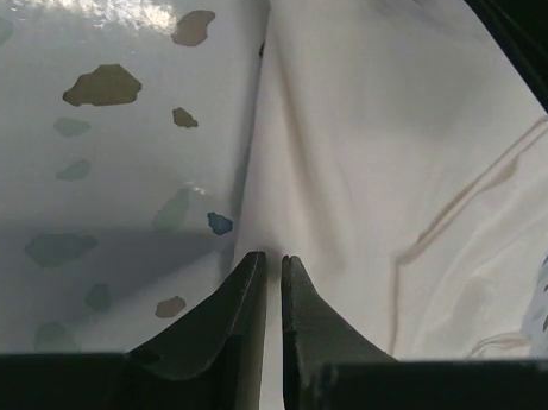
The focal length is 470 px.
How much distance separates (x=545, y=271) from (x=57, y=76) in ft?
1.188

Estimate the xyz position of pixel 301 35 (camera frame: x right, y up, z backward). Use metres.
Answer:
(0.009, 0.053, -0.143)

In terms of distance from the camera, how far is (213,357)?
0.071m

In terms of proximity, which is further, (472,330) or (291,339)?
(472,330)

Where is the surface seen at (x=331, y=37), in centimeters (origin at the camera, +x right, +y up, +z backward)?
(1.9, 5.5, -15.0)

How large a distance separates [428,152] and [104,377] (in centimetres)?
18.6

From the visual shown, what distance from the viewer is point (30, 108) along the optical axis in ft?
0.368

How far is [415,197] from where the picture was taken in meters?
0.203

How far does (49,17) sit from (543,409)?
0.391ft

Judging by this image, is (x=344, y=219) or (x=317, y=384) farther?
(x=344, y=219)

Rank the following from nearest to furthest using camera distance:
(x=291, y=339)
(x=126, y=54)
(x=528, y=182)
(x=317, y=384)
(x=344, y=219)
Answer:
(x=317, y=384), (x=291, y=339), (x=126, y=54), (x=344, y=219), (x=528, y=182)

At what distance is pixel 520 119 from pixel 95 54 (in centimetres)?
20.8

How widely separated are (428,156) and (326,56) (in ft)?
0.243

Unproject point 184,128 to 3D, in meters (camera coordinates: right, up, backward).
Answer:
(-0.026, 0.022, -0.137)

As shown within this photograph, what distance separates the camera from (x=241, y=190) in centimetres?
15.7

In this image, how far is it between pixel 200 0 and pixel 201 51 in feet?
0.045

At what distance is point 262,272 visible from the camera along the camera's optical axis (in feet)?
0.427

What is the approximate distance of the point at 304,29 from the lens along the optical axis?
0.469ft

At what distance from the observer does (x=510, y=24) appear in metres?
0.099

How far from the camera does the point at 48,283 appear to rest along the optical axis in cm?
13.0

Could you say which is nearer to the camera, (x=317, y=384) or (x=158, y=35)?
(x=317, y=384)

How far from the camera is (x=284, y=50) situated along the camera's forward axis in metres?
0.142

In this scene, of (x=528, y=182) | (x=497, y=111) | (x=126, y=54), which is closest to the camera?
(x=126, y=54)
